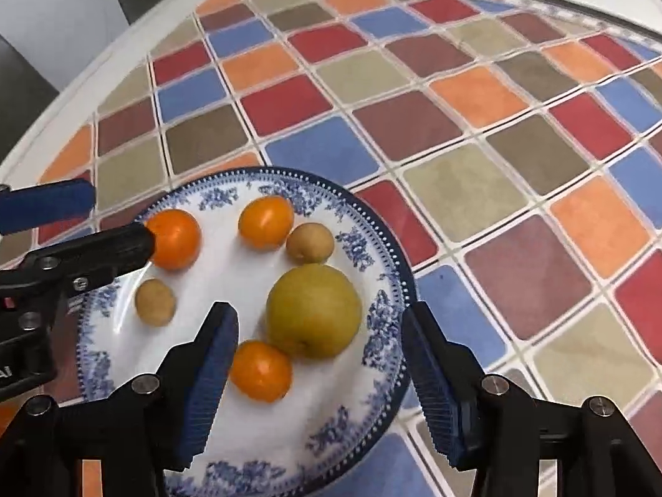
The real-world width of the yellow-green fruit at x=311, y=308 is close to 0.047m.
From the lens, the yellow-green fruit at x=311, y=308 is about 0.173m away.
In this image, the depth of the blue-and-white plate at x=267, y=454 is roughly 0.167m.
